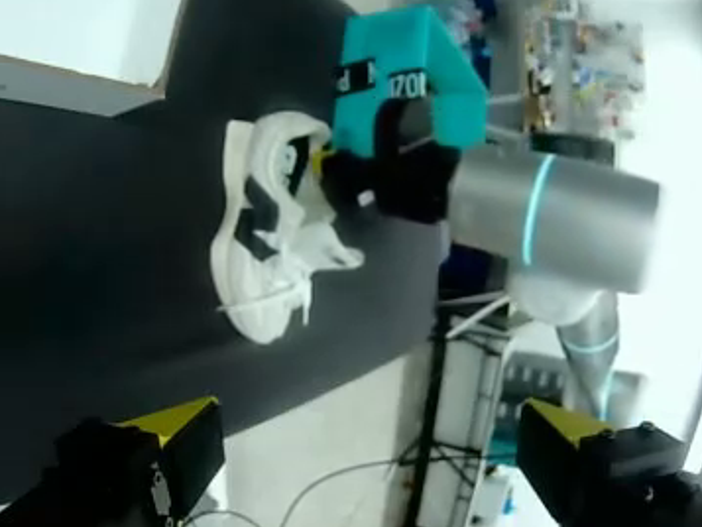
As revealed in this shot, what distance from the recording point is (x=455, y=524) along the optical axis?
3317 mm

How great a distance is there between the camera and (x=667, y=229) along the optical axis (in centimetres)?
24.3

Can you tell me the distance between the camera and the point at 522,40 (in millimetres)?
2593

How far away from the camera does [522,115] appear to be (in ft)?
8.71

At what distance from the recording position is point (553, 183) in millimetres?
288

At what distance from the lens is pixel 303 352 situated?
26.52 inches

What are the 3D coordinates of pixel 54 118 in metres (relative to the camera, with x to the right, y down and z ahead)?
(-0.272, -0.127, 0.289)

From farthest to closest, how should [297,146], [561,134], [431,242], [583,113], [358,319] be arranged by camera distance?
[583,113], [561,134], [431,242], [358,319], [297,146]

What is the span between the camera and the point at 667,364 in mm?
2466

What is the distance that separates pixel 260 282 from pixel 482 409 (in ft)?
10.55

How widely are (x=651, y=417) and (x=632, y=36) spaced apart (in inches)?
125.47

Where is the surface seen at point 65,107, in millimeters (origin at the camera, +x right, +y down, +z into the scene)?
(-264, -139, 295)

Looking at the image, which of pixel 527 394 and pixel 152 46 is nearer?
pixel 152 46

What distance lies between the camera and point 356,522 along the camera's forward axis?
8.666 ft

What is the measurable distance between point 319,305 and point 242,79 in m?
0.38

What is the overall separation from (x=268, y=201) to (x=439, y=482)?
3720 millimetres

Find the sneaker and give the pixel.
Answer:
(274,229)

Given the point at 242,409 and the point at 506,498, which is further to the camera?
the point at 506,498
